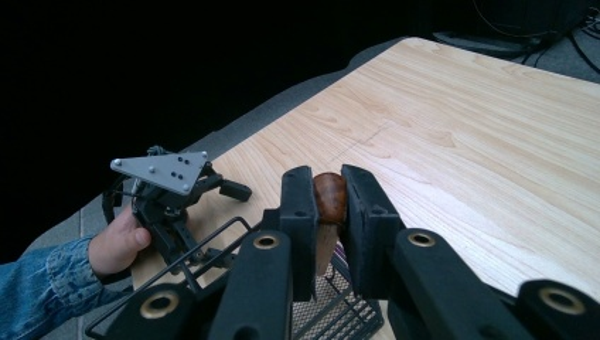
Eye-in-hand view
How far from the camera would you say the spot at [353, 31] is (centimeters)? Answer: 154.8 cm
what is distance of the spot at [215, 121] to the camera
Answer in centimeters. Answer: 144.7 cm
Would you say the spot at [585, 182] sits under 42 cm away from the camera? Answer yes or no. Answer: Yes
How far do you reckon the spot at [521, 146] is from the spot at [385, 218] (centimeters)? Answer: 35.6 cm
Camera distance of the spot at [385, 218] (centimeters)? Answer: 7.5 cm
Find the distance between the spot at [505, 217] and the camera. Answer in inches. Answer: 11.7 in
